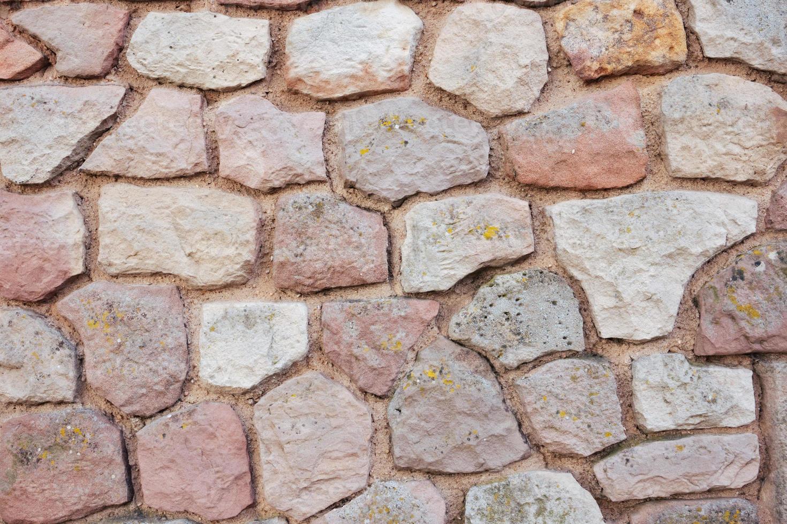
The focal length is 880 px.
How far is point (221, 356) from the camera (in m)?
1.638
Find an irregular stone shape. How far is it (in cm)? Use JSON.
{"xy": [644, 252], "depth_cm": 159.2}
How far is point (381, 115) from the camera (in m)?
1.658
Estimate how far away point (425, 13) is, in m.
1.702
